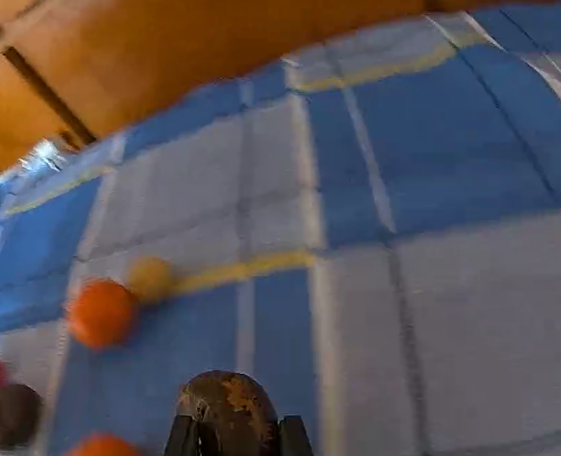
please estimate depth for the dark brown fruit at (232, 441)
No need to be exact. Tell me briefly. It's roughly 0.11 m from the lens.
How far does the dark brown fruit at (232, 441) sit from the surface at (450, 204)? No need to be exact. Tell me briefly. roughly 0.16 m
The surface at (525, 20) is how far from the camera? No need to be exact. Tell me briefly. Around 0.30 m.
i need the depth for the surface at (27, 277)
No need to be exact. Tell me briefly. Roughly 0.31 m from the viewpoint.
